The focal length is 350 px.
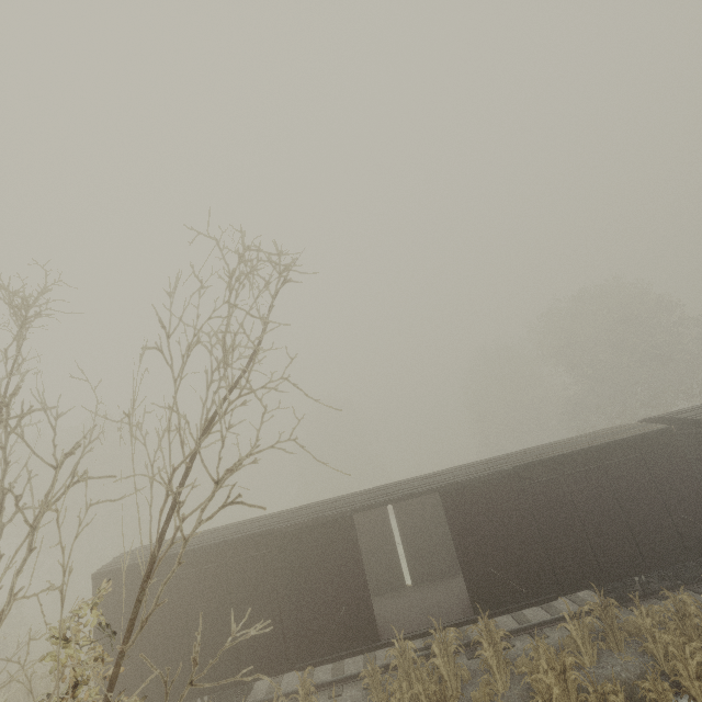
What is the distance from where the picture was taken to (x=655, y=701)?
7.54 metres

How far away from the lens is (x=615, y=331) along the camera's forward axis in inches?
1305

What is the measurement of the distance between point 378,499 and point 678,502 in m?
9.13

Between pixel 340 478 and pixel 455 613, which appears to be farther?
pixel 340 478

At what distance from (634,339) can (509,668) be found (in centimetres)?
3127

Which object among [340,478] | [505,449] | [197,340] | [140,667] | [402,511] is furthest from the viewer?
[340,478]

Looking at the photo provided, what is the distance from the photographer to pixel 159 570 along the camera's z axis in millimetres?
10453

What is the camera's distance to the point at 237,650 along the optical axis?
32.1ft

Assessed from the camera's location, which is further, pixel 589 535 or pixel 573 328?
pixel 573 328

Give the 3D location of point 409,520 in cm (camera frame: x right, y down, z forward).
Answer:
(231, 666, 1379)

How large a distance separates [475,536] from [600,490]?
4195 millimetres

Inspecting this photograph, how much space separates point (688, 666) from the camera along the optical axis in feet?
25.9

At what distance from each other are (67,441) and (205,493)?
25.9m

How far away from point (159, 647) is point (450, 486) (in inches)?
373

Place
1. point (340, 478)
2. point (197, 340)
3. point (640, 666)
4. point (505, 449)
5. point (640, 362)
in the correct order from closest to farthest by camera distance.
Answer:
point (197, 340) → point (640, 666) → point (640, 362) → point (505, 449) → point (340, 478)

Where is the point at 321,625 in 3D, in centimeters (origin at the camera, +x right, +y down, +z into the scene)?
(-82, 779, 995)

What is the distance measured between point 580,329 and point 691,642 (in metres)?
31.2

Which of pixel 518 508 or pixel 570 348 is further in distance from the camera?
pixel 570 348

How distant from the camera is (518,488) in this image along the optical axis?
35.9ft
